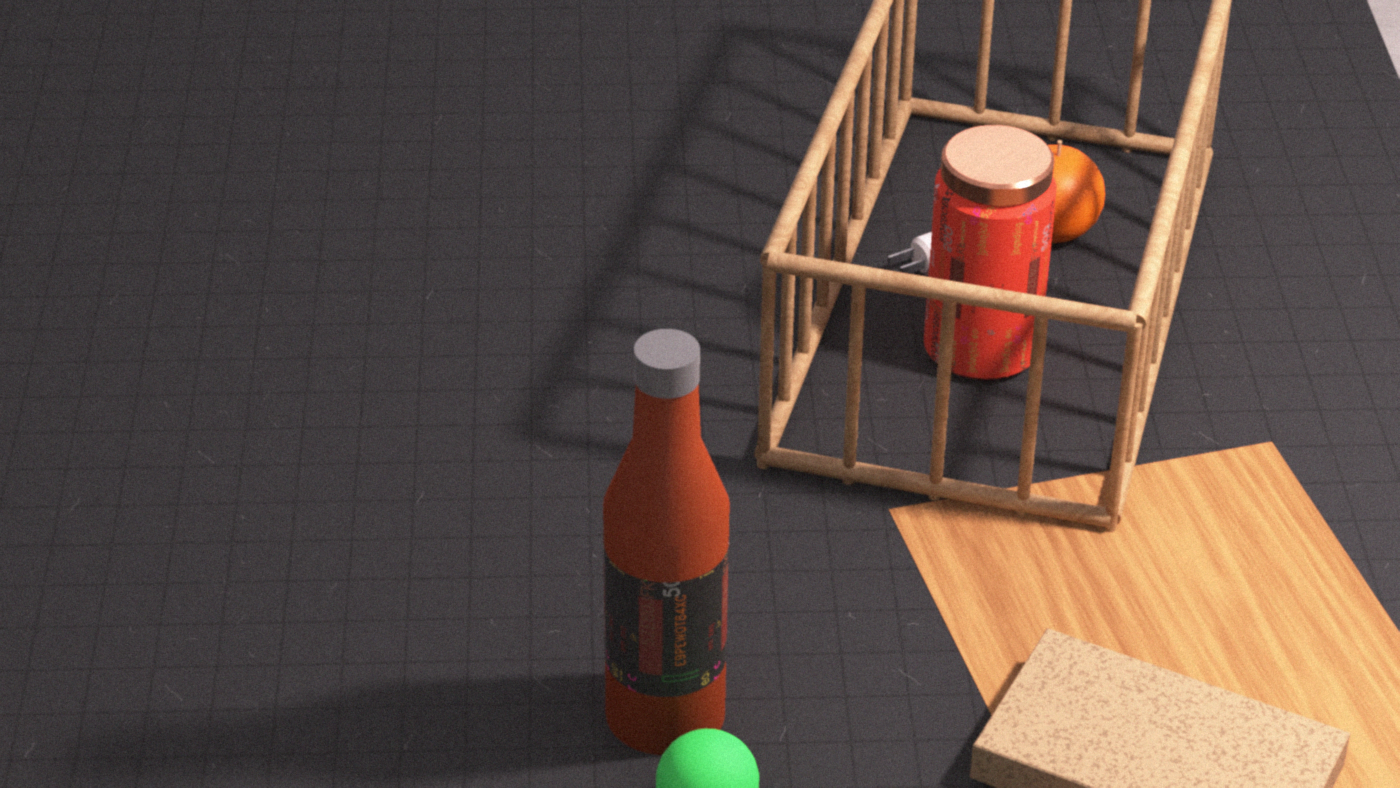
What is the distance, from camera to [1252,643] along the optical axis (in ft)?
5.10

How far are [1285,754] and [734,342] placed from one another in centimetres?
44.4

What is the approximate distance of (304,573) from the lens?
1590mm

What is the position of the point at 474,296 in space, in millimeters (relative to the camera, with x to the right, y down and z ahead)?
(-134, -58, 1783)

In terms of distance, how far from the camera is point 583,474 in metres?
1.66

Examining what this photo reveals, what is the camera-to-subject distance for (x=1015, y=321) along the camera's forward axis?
1694 millimetres

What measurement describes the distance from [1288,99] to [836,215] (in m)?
0.37

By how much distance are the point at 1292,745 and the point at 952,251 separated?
0.36 m

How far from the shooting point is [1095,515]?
1616mm

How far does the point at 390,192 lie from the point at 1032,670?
575mm

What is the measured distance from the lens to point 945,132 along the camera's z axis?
6.318 feet

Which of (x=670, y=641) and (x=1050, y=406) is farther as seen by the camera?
(x=1050, y=406)

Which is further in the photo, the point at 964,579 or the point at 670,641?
the point at 964,579

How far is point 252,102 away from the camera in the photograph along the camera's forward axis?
6.381 feet

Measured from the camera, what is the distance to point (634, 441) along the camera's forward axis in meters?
1.39

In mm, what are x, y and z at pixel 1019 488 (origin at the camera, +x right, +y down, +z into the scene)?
(172, 51, 1621)

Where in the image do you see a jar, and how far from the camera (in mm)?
[991, 243], 1657 mm

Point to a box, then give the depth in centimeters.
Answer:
(1143, 729), 147.1 centimeters
